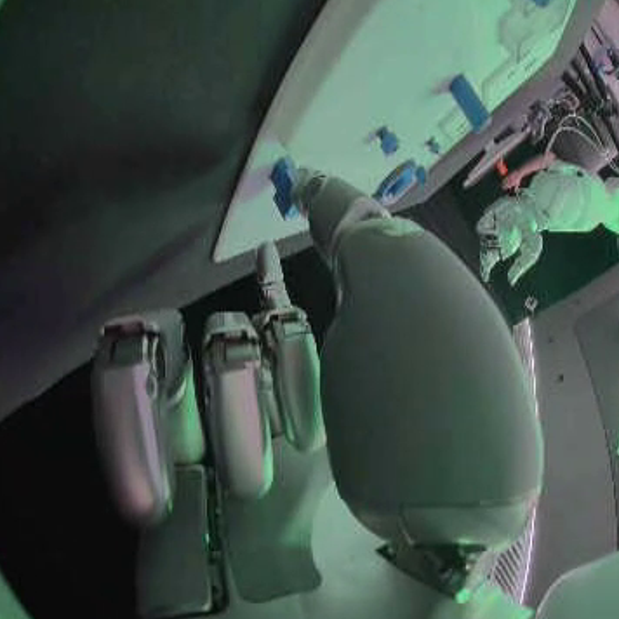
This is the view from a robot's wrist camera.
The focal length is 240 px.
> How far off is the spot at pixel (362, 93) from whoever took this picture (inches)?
About 3.7 inches
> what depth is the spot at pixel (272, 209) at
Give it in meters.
About 0.181 meters
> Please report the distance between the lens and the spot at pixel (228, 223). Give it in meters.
About 0.161 meters
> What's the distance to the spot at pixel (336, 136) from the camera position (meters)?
About 0.119 meters
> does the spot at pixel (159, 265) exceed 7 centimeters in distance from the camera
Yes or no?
Yes
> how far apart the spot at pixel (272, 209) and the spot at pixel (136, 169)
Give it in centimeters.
About 11.1 centimeters
